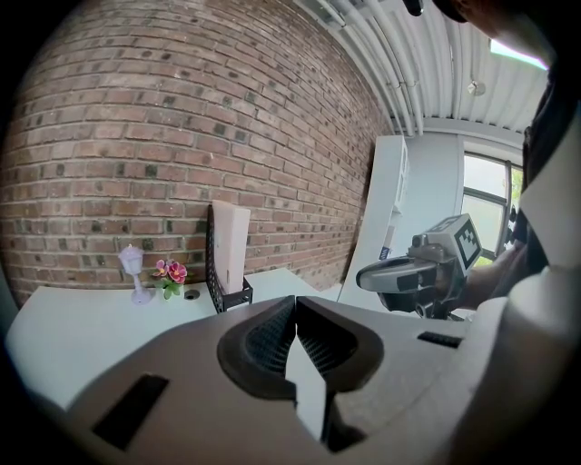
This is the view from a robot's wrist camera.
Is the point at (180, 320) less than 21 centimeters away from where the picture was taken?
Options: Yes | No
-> No
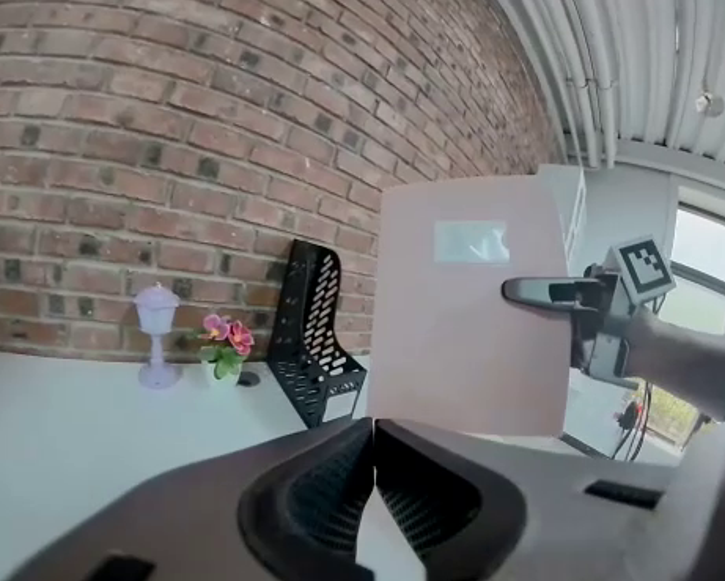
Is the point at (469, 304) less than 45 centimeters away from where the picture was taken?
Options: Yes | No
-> Yes
